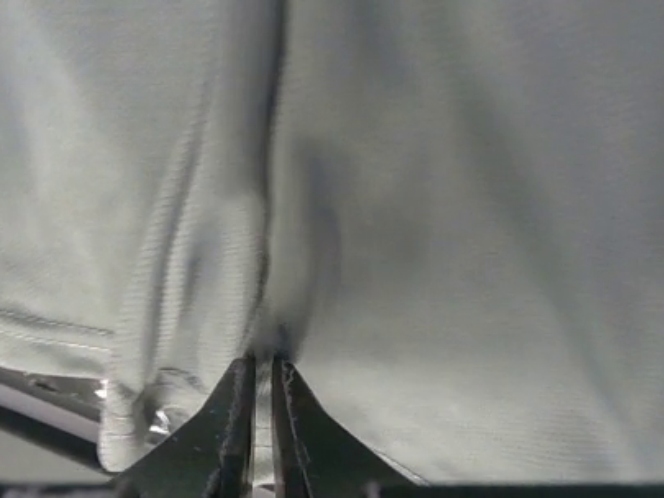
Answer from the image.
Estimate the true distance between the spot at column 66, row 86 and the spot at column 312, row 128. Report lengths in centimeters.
5.8 cm

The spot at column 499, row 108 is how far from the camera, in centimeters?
11.4 cm

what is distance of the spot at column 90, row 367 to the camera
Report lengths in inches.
7.5 in

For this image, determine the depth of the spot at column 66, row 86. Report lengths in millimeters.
141 mm

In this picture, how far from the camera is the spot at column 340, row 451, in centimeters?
9.0 cm

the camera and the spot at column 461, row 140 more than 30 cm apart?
no

